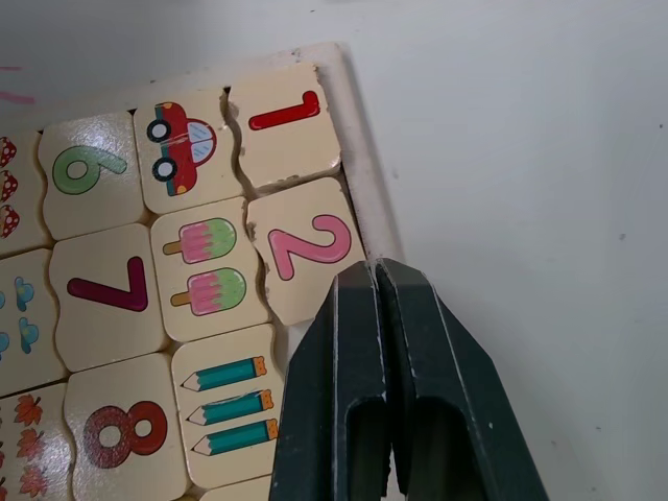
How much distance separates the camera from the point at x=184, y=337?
10.8 cm

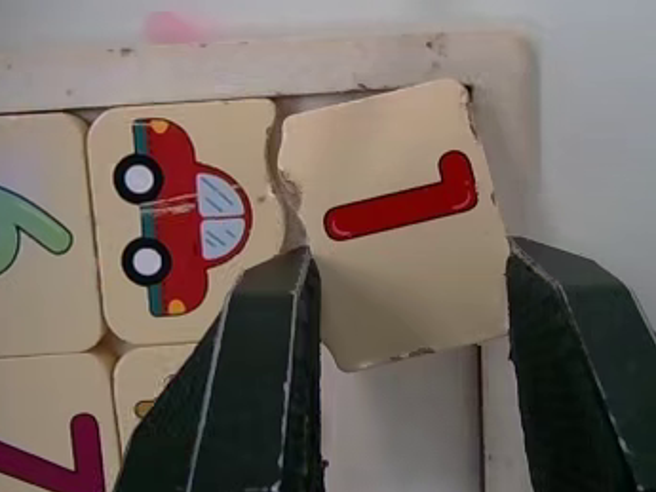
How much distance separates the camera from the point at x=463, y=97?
10.2 cm

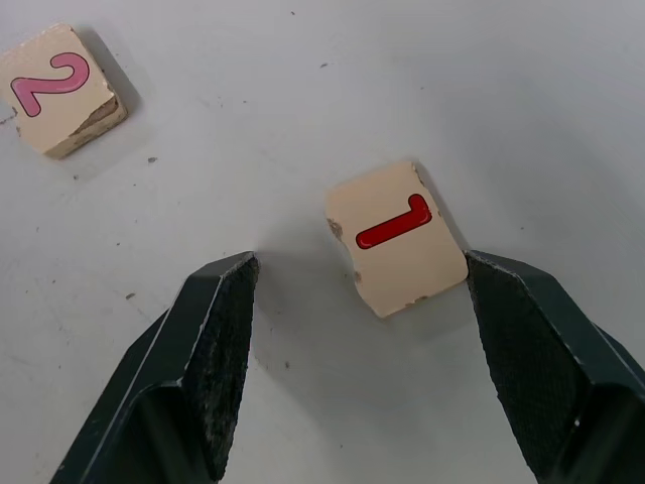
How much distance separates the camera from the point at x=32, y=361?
9.9 cm

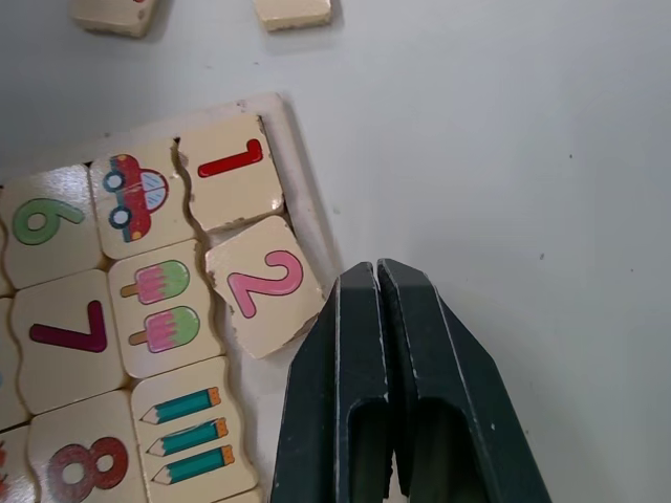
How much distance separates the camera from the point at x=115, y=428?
11.2 cm

